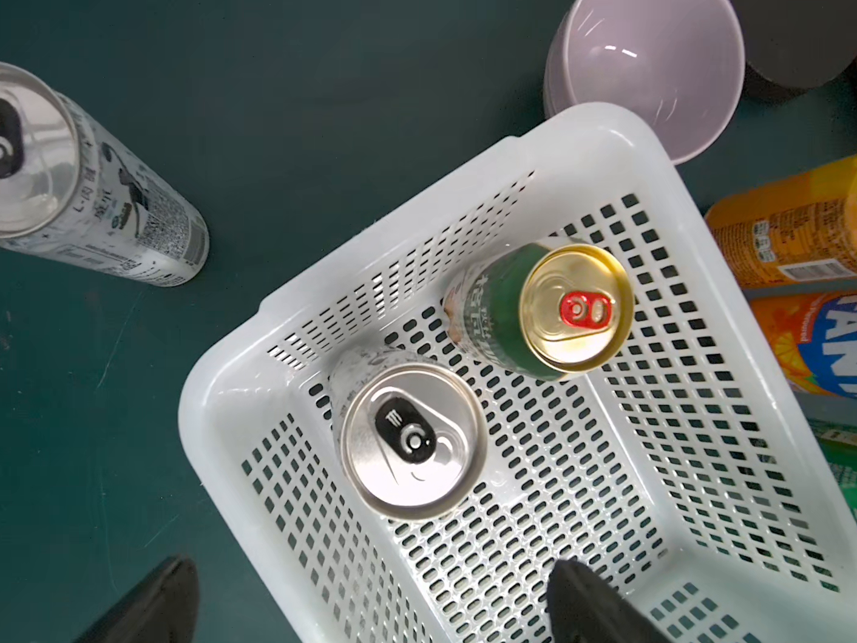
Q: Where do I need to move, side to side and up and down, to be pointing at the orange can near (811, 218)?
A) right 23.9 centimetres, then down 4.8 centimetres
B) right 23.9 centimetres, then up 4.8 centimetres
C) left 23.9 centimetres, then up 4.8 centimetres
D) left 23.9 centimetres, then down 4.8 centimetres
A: B)
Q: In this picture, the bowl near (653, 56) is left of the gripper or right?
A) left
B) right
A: B)
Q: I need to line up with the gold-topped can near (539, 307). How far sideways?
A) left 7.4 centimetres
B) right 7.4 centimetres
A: B)
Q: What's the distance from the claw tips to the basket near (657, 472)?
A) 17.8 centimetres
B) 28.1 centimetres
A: B)
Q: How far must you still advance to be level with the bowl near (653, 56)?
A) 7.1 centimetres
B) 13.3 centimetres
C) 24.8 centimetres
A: C)
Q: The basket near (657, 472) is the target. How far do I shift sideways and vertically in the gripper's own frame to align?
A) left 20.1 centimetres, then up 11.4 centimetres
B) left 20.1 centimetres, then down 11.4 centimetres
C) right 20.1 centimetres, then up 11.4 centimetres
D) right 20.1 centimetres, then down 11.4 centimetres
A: D)
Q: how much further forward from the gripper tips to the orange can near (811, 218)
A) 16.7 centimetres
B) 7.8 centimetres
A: A)
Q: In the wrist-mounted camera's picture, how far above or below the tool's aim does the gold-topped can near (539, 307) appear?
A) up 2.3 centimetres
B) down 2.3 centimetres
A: A)
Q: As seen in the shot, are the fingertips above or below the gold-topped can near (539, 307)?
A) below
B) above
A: A)
